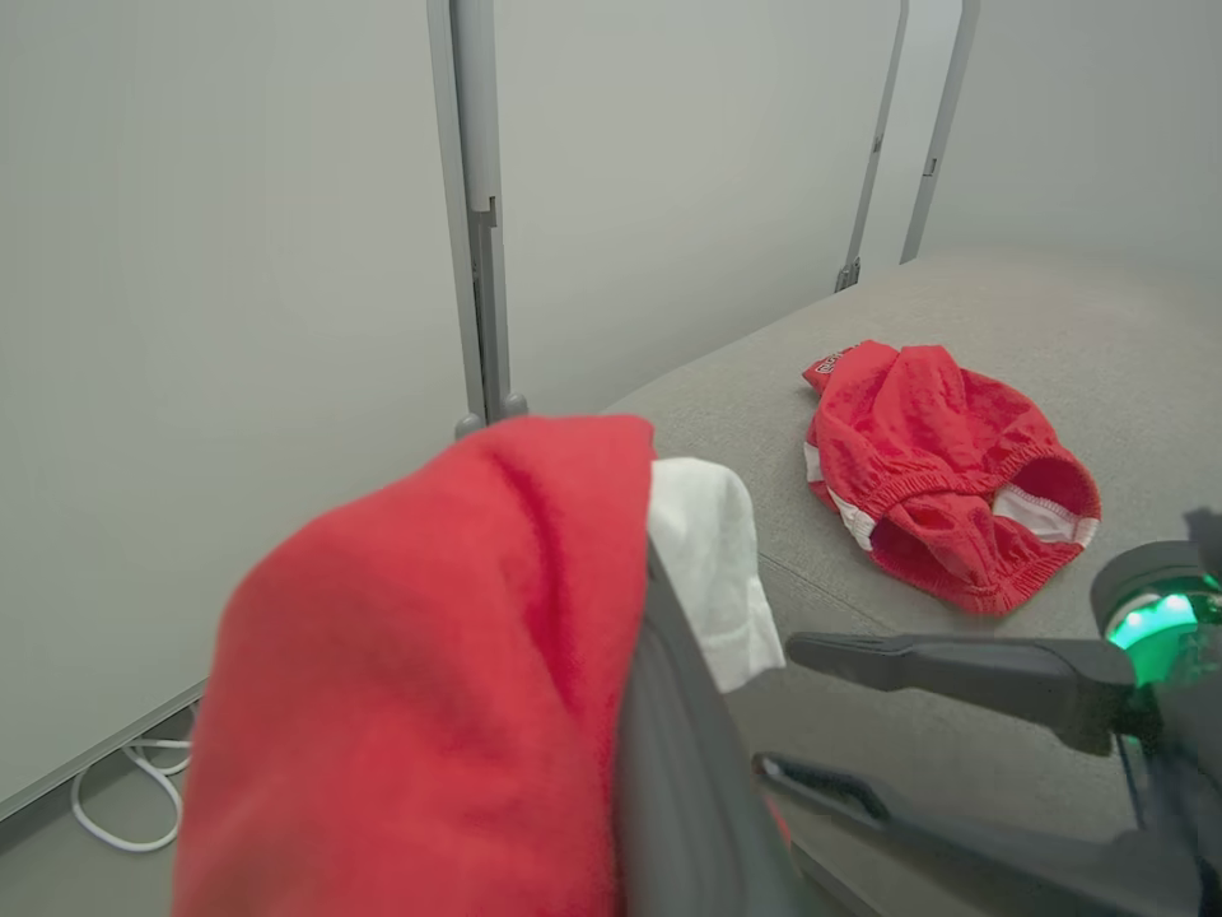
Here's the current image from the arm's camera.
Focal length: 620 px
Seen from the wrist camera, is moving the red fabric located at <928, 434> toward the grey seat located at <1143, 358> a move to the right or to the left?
right
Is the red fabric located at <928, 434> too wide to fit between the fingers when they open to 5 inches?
yes
